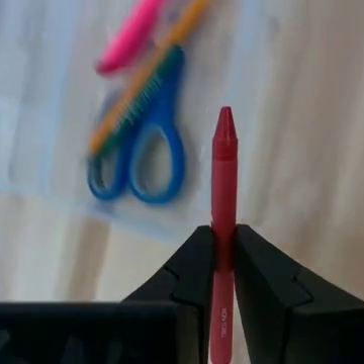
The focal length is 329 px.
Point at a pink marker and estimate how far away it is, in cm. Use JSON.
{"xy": [129, 35], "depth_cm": 19.8}
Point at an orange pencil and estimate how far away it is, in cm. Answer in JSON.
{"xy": [155, 71], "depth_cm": 18.9}
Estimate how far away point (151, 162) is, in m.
0.191
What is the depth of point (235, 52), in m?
0.180
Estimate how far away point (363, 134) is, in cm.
14.6
